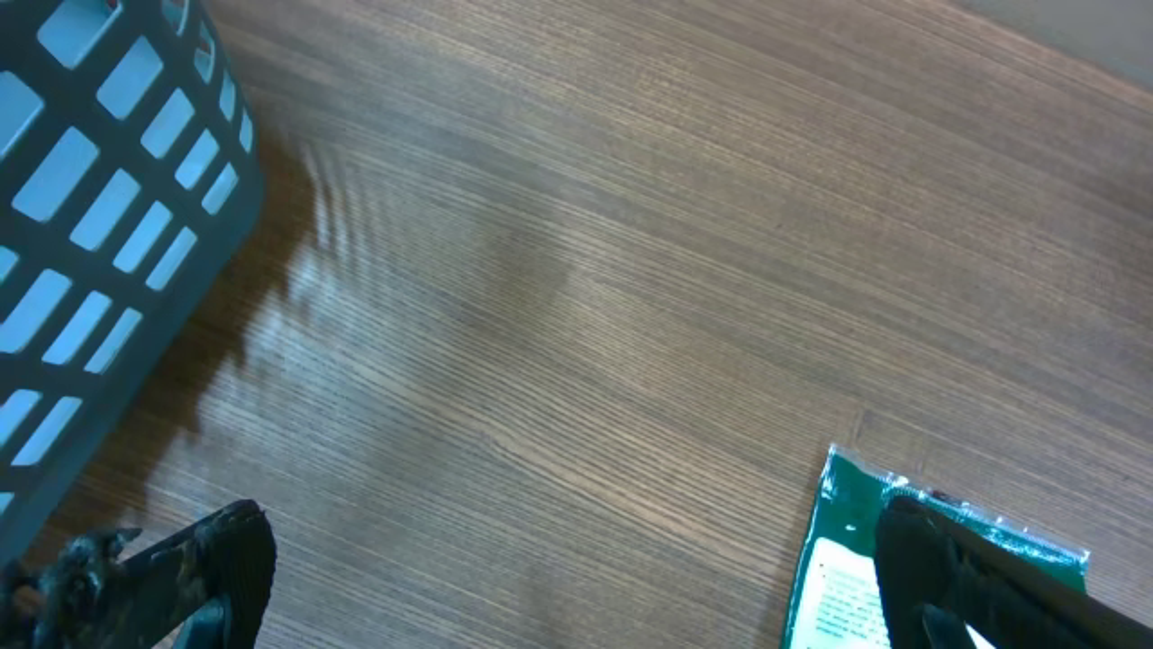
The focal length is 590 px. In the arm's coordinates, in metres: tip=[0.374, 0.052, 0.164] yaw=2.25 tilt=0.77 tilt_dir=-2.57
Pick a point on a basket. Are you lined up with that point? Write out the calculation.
Basket: pixel (130, 172)
Where the gripper would land if lowered straight down: (535, 517)
Offset right in the image: about -0.136 m
Offset up in the image: about 0.106 m
Image right, in the arm's axes = (cos(yaw), sin(yaw)) = (cos(2.25), sin(2.25)) = (-0.628, 0.778)
Image up, in the arm's axes = (-sin(yaw), cos(yaw)) = (-0.778, -0.628)
Move = offset right * image right + offset up * image up = -0.136 * (-0.628, 0.778) + 0.106 * (-0.778, -0.628) = (0.003, -0.172) m
Goal = tip + move = (0.374, 0.052) + (0.003, -0.172) = (0.377, -0.120) m
Length of the move = sqrt(0.003^2 + (-0.172)^2) = 0.172 m
Lined up (within 0.02 m)? 0.172 >= 0.02, so no
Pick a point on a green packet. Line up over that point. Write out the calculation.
Green packet: pixel (835, 621)
Where the gripper would land if lowered straight down: (535, 517)
Offset right in the image: about 0.133 m
Offset up in the image: about -0.043 m
Image right, in the arm's axes = (cos(yaw), sin(yaw)) = (cos(2.25), sin(2.25)) = (-0.628, 0.778)
Image up, in the arm's axes = (-sin(yaw), cos(yaw)) = (-0.778, -0.628)
Move = offset right * image right + offset up * image up = 0.133 * (-0.628, 0.778) + (-0.043) * (-0.778, -0.628) = (-0.050, 0.130) m
Goal = tip + move = (0.374, 0.052) + (-0.050, 0.130) = (0.324, 0.182) m
Length of the move = sqrt((-0.050)^2 + 0.130^2) = 0.139 m
Lined up to begin with (within 0.02 m)? 0.139 >= 0.02, so no
